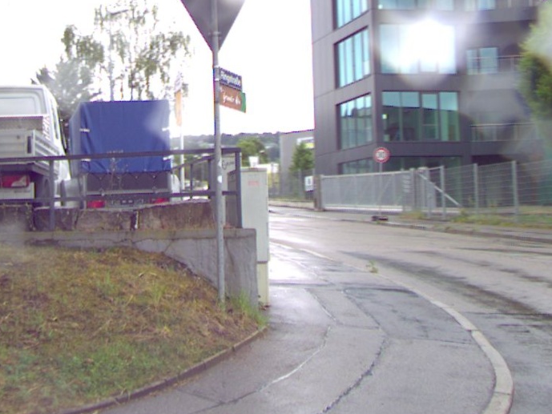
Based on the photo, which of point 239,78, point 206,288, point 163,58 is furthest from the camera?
point 163,58

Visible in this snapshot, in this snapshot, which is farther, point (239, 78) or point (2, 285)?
point (239, 78)

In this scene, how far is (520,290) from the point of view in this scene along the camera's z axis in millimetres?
11653

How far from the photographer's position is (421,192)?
39284mm

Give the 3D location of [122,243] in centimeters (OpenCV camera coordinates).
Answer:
(-146, 34, 751)

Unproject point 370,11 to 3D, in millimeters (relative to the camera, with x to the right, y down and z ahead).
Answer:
(5758, -11999, 52661)

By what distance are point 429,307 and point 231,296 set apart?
244cm

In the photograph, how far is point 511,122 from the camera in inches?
2208

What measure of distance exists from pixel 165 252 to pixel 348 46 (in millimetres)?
50587

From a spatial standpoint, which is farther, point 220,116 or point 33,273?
point 220,116

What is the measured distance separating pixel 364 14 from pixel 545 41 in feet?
74.2

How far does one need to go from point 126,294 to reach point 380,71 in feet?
154

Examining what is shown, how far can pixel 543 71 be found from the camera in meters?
32.3

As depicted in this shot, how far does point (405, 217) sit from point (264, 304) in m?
27.7

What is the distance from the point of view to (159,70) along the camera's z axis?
4471 centimetres

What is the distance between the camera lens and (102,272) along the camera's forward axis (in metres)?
6.83

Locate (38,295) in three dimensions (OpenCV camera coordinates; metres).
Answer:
(-1.95, 0.71, 6.36)

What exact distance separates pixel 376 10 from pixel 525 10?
9.43 meters

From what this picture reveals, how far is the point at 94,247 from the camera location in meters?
7.44

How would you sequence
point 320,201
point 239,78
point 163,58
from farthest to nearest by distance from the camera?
point 320,201 > point 163,58 > point 239,78

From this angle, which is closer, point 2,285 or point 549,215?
point 2,285

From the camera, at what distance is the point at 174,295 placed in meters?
6.80

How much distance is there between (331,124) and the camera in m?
58.8
